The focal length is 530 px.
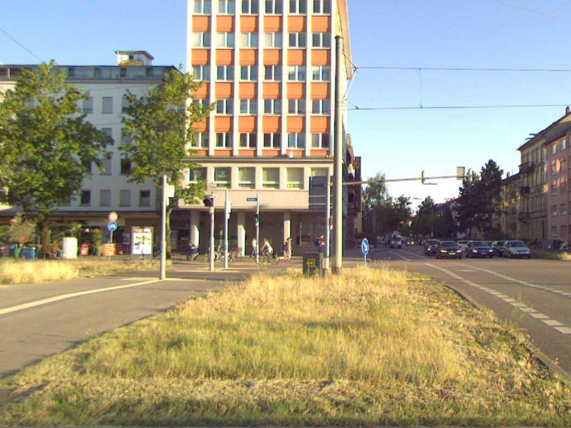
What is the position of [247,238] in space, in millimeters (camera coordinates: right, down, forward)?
(-3548, 2295, 52668)

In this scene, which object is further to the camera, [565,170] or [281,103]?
[565,170]

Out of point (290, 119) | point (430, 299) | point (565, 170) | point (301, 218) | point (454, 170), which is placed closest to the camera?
point (430, 299)

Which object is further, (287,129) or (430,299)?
(287,129)

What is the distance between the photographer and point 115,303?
10396 mm

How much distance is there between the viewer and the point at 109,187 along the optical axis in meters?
55.0

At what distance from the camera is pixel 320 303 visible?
9.53 meters

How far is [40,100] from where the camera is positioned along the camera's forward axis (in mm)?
45342

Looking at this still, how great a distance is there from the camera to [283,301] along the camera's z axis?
32.4 ft

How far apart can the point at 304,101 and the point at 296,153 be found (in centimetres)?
457

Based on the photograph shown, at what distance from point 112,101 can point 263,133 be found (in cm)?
1639

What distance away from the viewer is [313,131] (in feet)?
151

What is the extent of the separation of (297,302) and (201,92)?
3987cm

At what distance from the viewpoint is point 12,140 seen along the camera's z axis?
4677 cm

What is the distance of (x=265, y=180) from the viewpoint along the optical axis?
152ft

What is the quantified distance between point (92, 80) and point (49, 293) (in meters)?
48.0

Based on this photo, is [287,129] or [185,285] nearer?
[185,285]

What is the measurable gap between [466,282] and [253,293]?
636 cm

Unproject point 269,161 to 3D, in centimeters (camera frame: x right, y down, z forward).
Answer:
(-122, -430, 4582)

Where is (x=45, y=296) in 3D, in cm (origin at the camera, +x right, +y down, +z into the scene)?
(-475, 161, 1149)

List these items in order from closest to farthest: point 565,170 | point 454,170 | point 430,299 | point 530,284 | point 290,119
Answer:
point 430,299
point 530,284
point 454,170
point 290,119
point 565,170

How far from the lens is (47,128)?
42.6m

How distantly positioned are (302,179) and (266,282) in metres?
33.0
